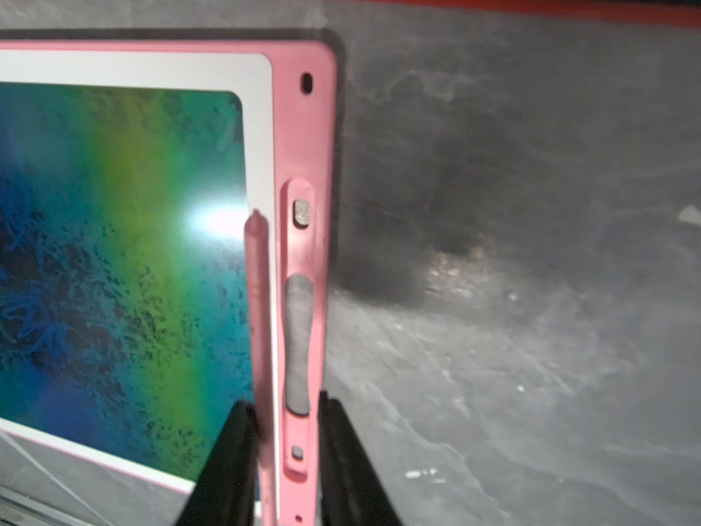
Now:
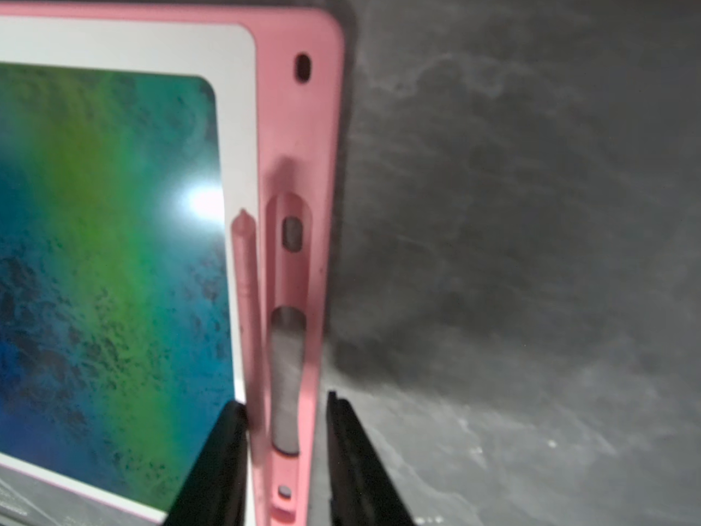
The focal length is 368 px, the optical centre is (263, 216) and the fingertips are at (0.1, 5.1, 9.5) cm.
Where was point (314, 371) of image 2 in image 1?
[320, 334]
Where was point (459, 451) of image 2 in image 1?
[445, 401]
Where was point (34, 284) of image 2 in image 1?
[88, 266]
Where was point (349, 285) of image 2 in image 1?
[347, 253]
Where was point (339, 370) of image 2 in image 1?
[341, 328]
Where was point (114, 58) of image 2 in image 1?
[164, 80]
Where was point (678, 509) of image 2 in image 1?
[629, 442]
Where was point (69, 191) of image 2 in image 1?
[123, 184]
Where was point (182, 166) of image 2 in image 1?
[215, 160]
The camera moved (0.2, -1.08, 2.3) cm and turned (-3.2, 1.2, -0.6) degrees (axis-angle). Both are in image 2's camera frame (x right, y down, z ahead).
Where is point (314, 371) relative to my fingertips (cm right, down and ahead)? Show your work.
Match in image 1: (320, 334)
Lens distortion: small
Without the rotation = (320, 334) rotated by (3.2, -1.2, 0.6) degrees = (310, 312)
Parallax in y = 312 − 371 = -59 px
Pixels from centre = 312 − 216 = 96 px
Depth = (focal length × move down − pixels from centre × move ahead) ÷ parallax = (368 × (-1.08) − 96 × 2.3) ÷ (-59) = (-397.44 − 220.8) ÷ (-59) = -618.24 ÷ (-59) = 10.5 cm
Right of the camera ≈ 1.5 cm
Down from the camera ≈ 4.1 cm
From the fingertips = (right, down, depth) − fingertips = (1.5, 4.1, 10.5) − (0.1, 5.1, 9.5) = (1.4, -1.0, 1.0) cm
Between the fingers? maybe
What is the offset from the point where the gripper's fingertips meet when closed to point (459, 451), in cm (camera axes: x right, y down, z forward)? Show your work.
Match in image 1: (445, 401)
Lens distortion: small
Without the rotation = (445, 401) rotated by (3.2, -1.2, 0.6) degrees = (429, 376)
Parallax in y = 376 − 451 = -75 px
Pixels from centre = 376 − 216 = 160 px
Depth = (focal length × move down − pixels from centre × move ahead) ÷ parallax = (368 × (-1.08) − 160 × 2.3) ÷ (-75) = (-397.44 − 368) ÷ (-75) = -765.44 ÷ (-75) = 10.2 cm
Right of the camera ≈ 5.4 cm
Down from the camera ≈ 6.1 cm
From the fingertips = (right, down, depth) − fingertips = (5.4, 6.1, 10.2) − (0.1, 5.1, 9.5) = (5.3, 1.0, 0.7) cm
Between the fingers? no
